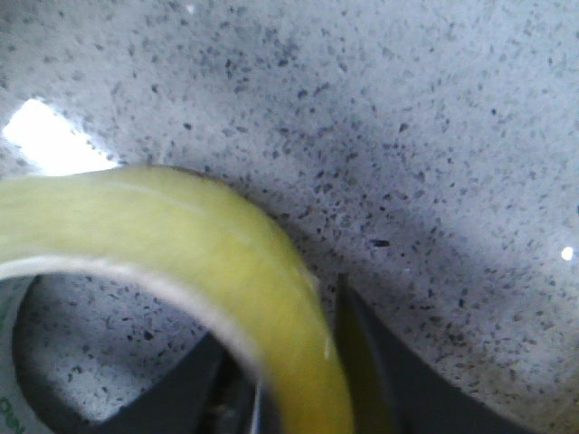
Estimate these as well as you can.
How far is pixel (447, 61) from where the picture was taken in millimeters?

139 millimetres

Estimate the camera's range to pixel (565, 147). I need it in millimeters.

147 millimetres

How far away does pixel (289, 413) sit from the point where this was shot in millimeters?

83 millimetres

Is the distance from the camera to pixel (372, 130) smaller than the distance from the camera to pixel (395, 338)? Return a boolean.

false

